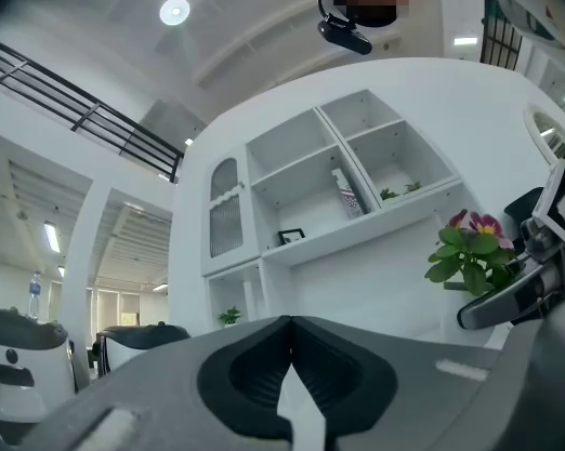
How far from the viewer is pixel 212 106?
10.884 ft

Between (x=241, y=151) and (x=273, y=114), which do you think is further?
(x=273, y=114)

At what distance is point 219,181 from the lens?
79.4 cm

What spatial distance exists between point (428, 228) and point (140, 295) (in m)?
7.097

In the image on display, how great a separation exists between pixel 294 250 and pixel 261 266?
12.3cm

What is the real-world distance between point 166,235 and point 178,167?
3.721 feet

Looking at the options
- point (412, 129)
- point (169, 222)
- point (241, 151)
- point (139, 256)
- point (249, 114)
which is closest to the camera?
point (412, 129)

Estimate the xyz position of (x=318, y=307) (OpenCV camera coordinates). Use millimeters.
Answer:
(157, 355, 643)

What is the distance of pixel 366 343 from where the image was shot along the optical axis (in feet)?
0.199

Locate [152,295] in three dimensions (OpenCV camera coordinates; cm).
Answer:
(-462.8, 239.9, 457.4)

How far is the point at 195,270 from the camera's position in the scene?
1.166m

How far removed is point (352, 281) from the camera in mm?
616

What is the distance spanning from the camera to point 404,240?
1.850 feet

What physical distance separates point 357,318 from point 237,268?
20.13 inches

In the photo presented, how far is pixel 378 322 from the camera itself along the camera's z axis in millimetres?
513

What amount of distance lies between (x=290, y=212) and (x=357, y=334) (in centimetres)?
77.5

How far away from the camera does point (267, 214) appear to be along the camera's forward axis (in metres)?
0.726

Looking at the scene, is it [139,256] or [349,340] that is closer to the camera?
[349,340]

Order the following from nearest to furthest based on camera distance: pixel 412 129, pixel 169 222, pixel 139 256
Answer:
pixel 412 129, pixel 169 222, pixel 139 256

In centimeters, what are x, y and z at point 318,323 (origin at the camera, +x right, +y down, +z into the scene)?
(2.2, 5.9, 8.6)

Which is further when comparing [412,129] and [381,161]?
[381,161]

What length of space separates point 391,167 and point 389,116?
0.231 metres

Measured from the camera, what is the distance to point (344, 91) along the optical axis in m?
1.019
